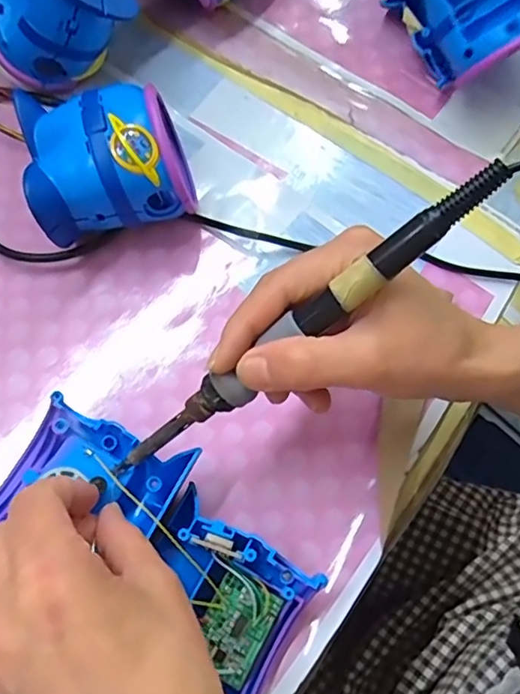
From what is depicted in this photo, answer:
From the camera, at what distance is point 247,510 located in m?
0.31

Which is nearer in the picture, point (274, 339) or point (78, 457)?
point (274, 339)

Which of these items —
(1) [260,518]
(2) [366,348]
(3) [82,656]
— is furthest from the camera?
(1) [260,518]

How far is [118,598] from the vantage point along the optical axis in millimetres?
190

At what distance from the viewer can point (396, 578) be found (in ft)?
1.58

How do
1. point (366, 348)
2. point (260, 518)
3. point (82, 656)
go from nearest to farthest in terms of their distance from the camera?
1. point (82, 656)
2. point (366, 348)
3. point (260, 518)

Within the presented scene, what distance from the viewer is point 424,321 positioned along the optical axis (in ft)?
0.78

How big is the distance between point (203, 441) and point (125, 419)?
1.77 inches

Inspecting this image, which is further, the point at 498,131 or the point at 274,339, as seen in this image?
the point at 498,131

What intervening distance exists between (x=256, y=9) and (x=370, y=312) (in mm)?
332

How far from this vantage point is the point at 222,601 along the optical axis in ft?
0.89

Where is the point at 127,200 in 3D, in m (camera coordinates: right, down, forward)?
(-0.074, -0.081, 0.320)

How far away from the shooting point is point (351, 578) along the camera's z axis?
28.7 centimetres

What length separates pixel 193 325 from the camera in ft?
1.12

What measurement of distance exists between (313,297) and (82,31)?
24.7 cm

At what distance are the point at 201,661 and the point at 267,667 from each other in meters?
0.08

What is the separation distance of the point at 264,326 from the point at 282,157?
19.6 cm

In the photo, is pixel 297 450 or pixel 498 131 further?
pixel 498 131

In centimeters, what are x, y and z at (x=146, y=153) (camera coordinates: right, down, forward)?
(-6.1, -10.4, 31.0)

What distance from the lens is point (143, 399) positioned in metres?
0.32

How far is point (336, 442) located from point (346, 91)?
0.852 feet

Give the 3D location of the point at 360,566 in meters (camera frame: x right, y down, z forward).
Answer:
(0.050, 0.110, 0.287)

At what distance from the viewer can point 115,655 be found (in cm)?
17.9
